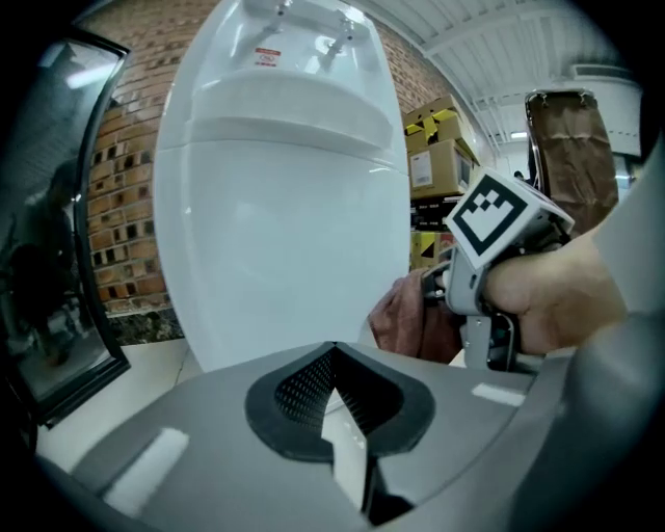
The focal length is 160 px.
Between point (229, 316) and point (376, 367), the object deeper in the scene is point (229, 316).
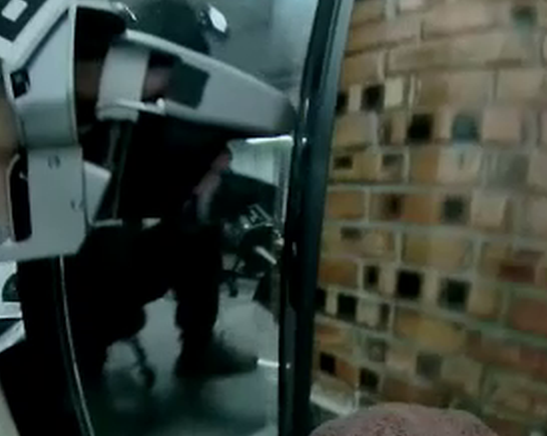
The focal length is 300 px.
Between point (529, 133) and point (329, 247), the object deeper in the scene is point (329, 247).
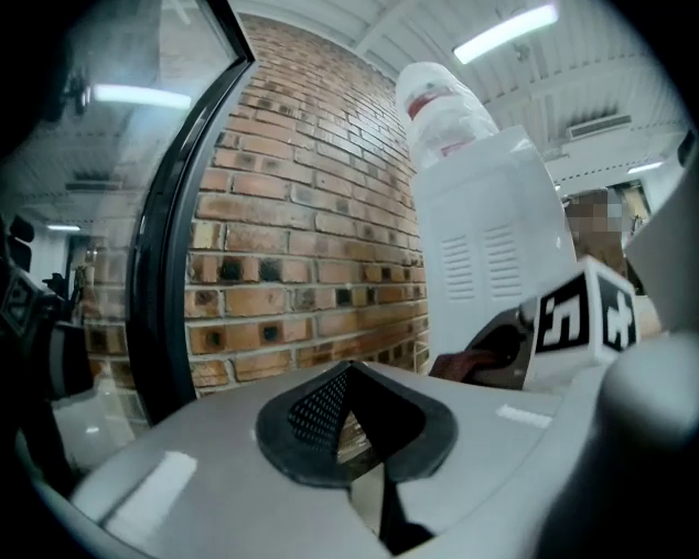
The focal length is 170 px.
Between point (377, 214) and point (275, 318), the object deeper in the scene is point (377, 214).
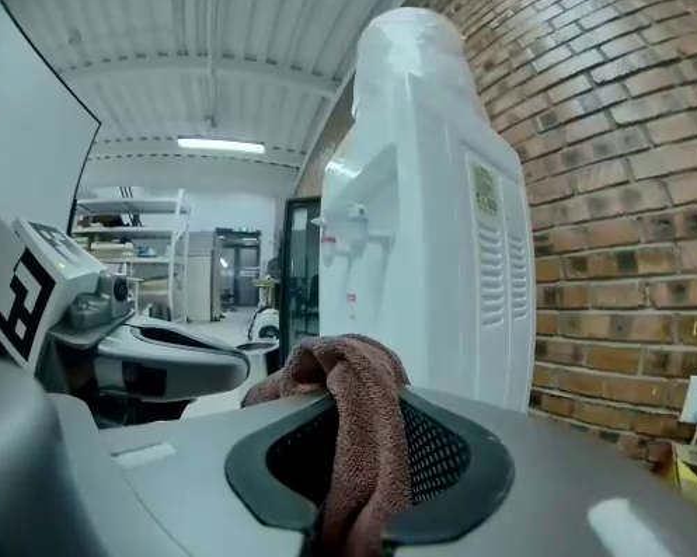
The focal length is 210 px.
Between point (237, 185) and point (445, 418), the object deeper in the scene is point (237, 185).
